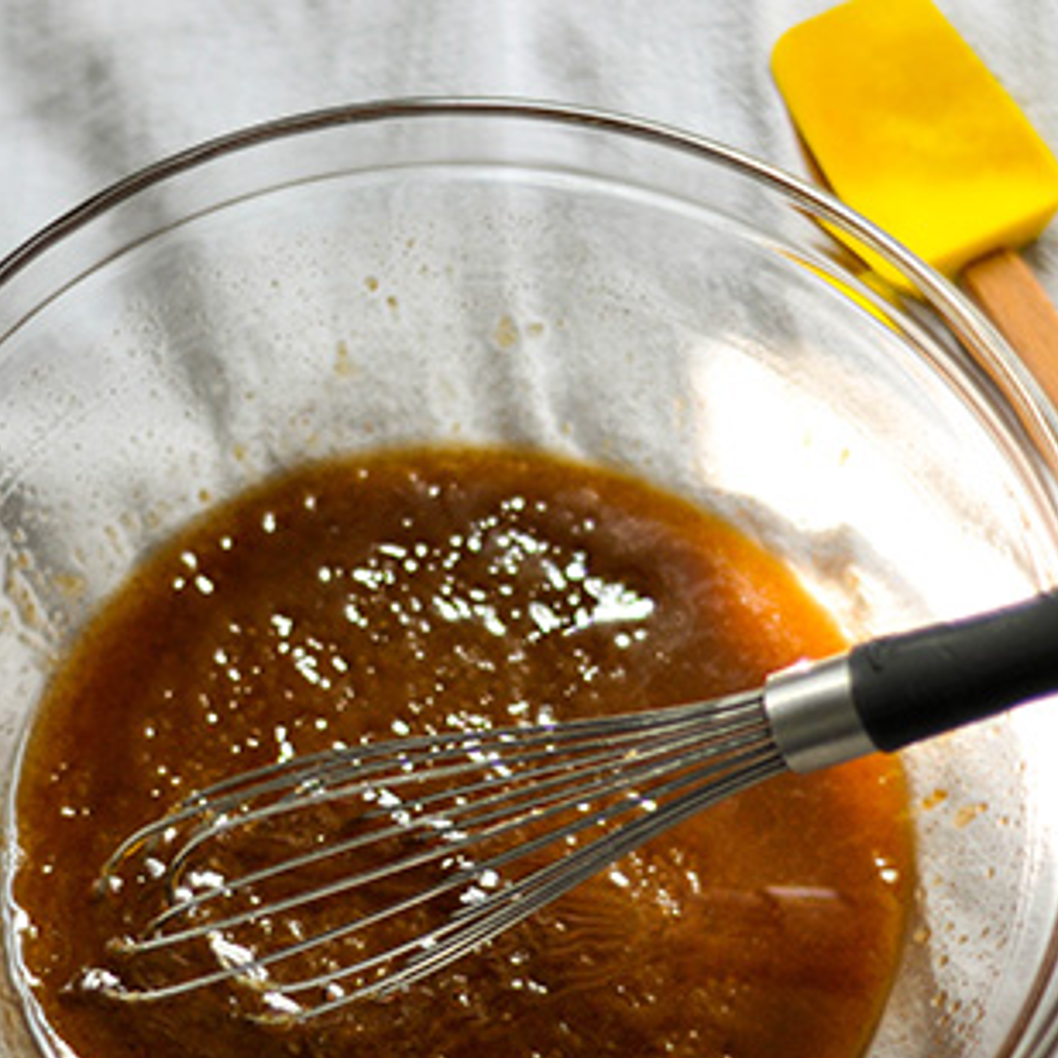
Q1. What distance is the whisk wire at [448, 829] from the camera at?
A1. 573 mm.

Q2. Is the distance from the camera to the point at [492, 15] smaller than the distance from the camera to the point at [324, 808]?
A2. No.

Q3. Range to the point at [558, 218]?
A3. 628 mm.

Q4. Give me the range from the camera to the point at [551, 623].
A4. 602 mm.

